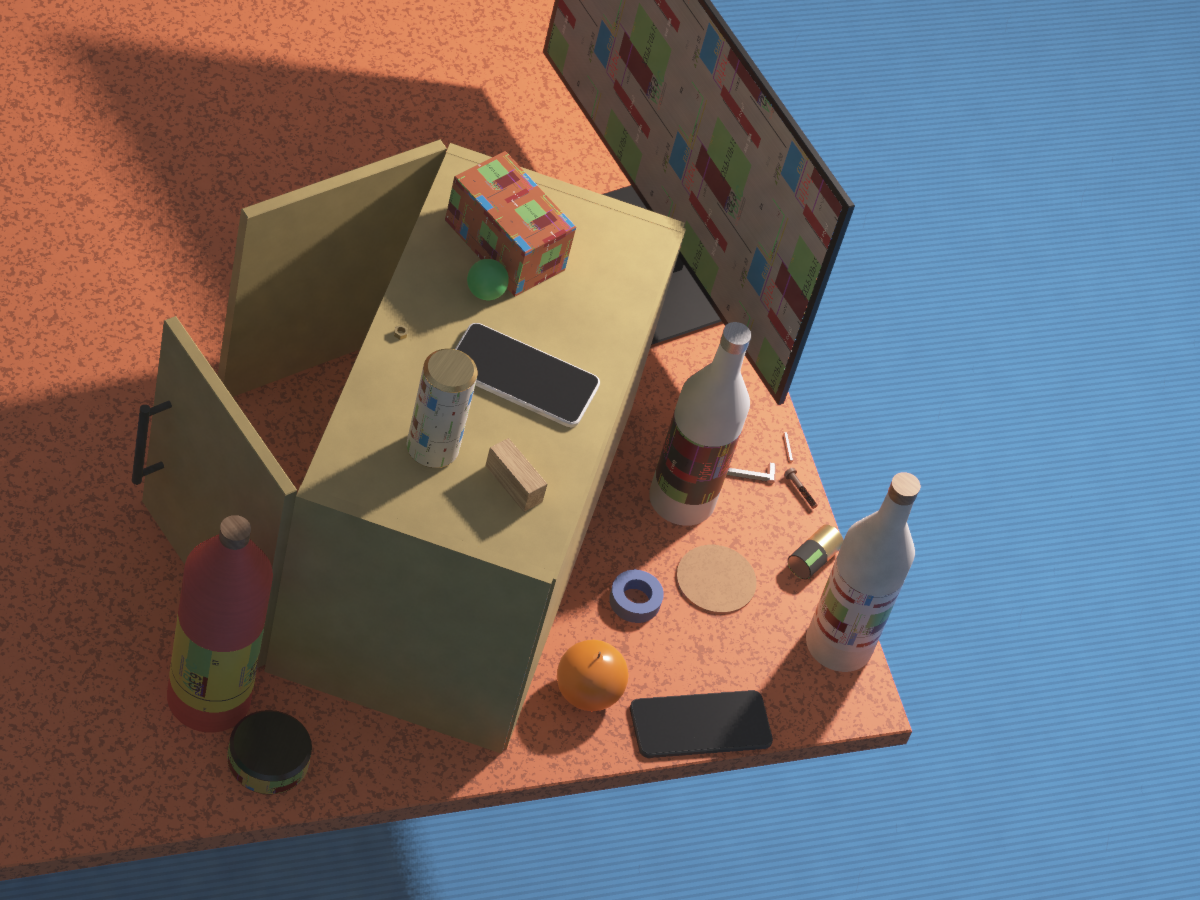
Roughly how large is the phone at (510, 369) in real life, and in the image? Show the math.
True size ≈ 14.7 cm
Edges: (457, 345), (588, 404)
Apparent size = √((588 − 457)² + (404 − 345)²) = 144 px
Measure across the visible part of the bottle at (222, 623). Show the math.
True size ≈ 8.7 cm
Edges: (177, 617), (263, 629)
Apparent size = √((263 − 177)² + (629 − 617)²) = 87 px
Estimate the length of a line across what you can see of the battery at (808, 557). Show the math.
True size ≈ 6.9 cm
Edges: (793, 572), (838, 531)
Apparent size = √((838 − 793)² + (572 − 531)²) = 61 px
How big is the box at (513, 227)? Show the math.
True size ≈ 14.3 cm
Edges: (463, 172), (556, 274)
Apparent size = √((556 − 463)² + (274 − 172)²) = 138 px
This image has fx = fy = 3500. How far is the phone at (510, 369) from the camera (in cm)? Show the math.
Depth = focal length × true size / apparent size = 3500 × 14.7 / 144 = 357.3 cm
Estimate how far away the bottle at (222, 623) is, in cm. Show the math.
Depth = focal length × true size / apparent size = 3500 × 8.7 / 87 = 350.0 cm
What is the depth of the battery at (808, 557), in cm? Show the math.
Depth = focal length × true size / apparent size = 3500 × 6.9 / 61 = 395.9 cm
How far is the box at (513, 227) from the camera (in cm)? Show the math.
Depth = focal length × true size / apparent size = 3500 × 14.3 / 138 = 362.7 cm
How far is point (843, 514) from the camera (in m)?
4.849
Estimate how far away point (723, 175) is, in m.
3.863
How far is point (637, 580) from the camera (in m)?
3.821
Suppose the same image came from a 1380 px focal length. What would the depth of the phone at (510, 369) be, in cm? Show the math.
Depth = focal length × true size / apparent size = 1380 × 14.7 / 144 = 140.9 cm
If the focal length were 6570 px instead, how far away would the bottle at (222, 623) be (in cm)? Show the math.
Depth = focal length × true size / apparent size = 6570 × 8.7 / 87 = 657.0 cm
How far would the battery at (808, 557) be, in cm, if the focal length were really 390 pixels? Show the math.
Depth = focal length × true size / apparent size = 390 × 6.9 / 61 = 44.1 cm
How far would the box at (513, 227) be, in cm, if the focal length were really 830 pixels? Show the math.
Depth = focal length × true size / apparent size = 830 × 14.3 / 138 = 86.0 cm
